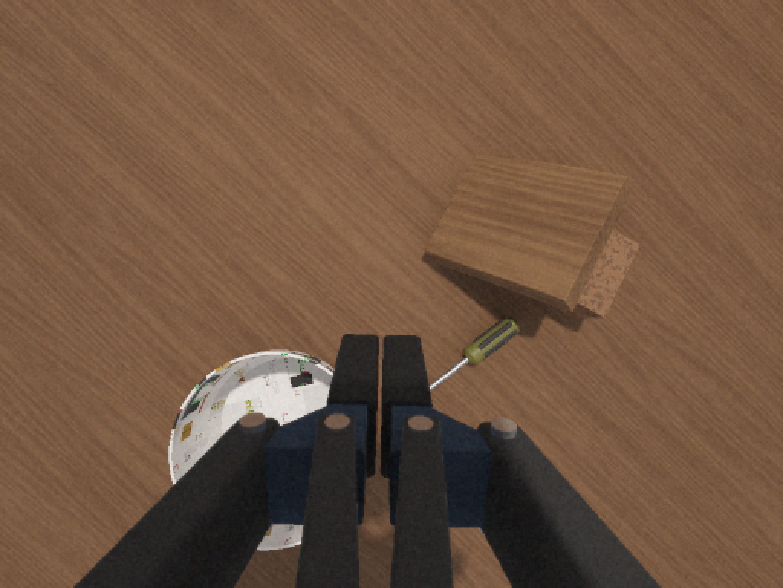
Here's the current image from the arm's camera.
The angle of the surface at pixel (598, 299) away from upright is 90 degrees.
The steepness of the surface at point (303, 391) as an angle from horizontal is 0 degrees.
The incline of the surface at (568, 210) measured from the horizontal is 41 degrees.
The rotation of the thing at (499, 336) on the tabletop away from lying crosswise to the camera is 37 degrees.
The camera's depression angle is 84 degrees.
